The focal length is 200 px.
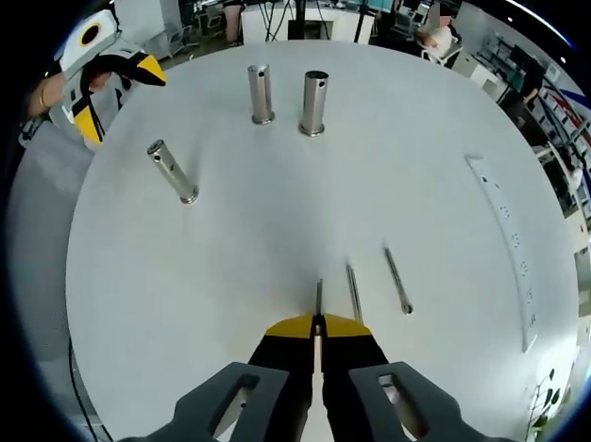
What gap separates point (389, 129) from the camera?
198mm

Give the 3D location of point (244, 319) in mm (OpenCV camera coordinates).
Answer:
(-36, 66, 120)

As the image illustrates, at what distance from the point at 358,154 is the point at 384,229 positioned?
79 millimetres

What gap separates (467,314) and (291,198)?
19.1cm

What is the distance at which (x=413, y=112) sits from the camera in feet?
0.721

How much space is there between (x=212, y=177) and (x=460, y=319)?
0.255 m

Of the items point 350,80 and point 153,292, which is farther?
point 350,80

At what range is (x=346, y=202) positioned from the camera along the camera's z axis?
157 millimetres

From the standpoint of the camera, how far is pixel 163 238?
0.143m

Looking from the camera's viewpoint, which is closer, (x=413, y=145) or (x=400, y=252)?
(x=400, y=252)

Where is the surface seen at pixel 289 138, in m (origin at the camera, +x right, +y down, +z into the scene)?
(-0.007, -0.082, 0.185)

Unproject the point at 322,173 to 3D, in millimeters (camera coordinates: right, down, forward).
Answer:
(23, -41, 167)

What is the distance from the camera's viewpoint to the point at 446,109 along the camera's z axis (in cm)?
24.1

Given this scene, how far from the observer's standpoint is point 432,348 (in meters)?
0.106

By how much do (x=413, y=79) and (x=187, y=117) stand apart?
1.355 feet

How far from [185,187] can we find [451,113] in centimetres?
41.3

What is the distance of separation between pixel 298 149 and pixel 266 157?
3.1 centimetres

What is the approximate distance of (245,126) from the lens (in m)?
0.193

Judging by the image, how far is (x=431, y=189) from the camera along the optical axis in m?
0.165

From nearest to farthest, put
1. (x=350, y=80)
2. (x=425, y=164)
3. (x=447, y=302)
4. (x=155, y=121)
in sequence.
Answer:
1. (x=447, y=302)
2. (x=425, y=164)
3. (x=155, y=121)
4. (x=350, y=80)

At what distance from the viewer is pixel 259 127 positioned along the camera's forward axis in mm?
192

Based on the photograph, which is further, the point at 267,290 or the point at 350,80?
the point at 350,80

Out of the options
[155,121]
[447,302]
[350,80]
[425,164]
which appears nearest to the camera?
[447,302]
